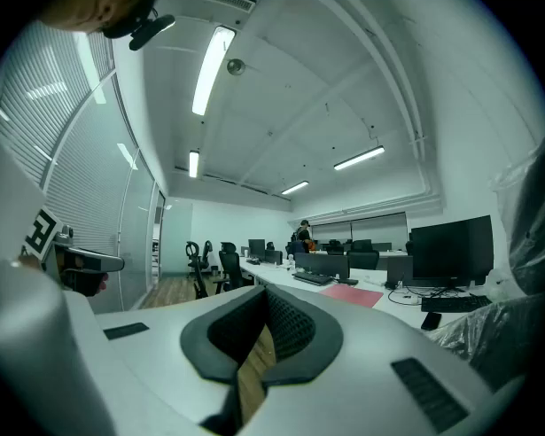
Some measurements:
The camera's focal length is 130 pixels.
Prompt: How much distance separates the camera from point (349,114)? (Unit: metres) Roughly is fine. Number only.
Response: 2.0

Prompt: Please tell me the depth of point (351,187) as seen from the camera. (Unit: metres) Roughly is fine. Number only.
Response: 3.9

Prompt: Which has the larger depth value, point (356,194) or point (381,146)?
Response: point (356,194)

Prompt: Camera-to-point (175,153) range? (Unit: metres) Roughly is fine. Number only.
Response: 3.2

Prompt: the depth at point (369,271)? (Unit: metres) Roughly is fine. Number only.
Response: 1.4

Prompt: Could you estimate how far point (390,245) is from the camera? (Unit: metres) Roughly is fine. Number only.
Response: 2.9

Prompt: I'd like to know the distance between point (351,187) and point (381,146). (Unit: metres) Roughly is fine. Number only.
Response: 2.1

